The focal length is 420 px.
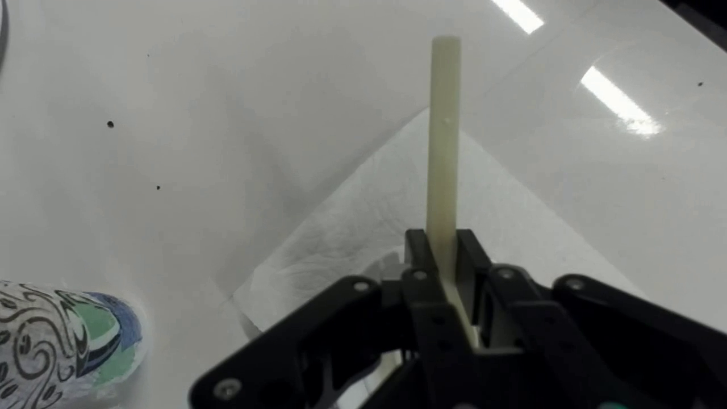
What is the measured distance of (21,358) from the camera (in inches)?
7.60

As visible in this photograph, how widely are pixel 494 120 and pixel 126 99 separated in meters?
0.28

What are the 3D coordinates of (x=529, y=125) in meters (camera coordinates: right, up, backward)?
(0.101, 0.050, -0.258)

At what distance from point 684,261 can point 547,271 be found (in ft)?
0.23

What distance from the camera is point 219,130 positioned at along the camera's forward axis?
0.31m

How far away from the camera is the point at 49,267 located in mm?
315

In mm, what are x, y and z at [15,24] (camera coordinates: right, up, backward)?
(-317, 166, -378)

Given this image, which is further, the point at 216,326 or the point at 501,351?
the point at 216,326

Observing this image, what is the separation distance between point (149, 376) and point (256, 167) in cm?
15.8

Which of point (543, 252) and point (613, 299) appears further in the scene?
point (543, 252)

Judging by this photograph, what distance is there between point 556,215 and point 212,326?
0.750 ft

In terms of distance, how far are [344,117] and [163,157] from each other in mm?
142

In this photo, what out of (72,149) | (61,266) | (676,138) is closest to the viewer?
(676,138)

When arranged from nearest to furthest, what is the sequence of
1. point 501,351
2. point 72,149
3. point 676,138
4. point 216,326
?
point 501,351
point 676,138
point 216,326
point 72,149

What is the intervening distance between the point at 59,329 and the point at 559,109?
0.31 metres

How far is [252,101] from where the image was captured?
1.003 ft

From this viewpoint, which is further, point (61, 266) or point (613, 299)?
point (61, 266)

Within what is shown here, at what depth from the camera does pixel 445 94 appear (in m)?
0.16

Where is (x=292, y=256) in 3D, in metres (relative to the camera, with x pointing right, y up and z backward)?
(-0.045, -0.031, -0.259)

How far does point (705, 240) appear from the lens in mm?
224

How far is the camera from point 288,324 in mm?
104

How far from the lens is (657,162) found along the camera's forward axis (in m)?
0.24

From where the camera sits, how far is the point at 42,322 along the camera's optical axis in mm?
209
